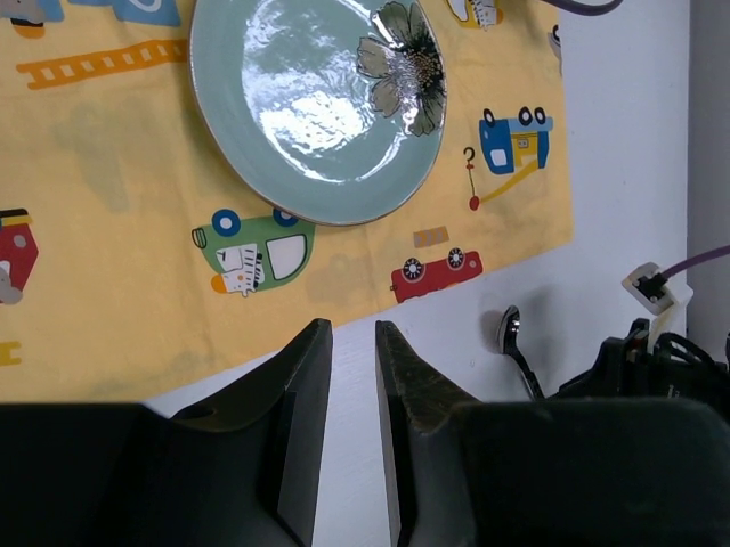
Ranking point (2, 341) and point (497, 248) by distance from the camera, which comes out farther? point (497, 248)
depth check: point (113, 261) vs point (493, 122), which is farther point (493, 122)
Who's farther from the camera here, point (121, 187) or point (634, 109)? point (634, 109)
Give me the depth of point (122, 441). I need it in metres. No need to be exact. 0.03
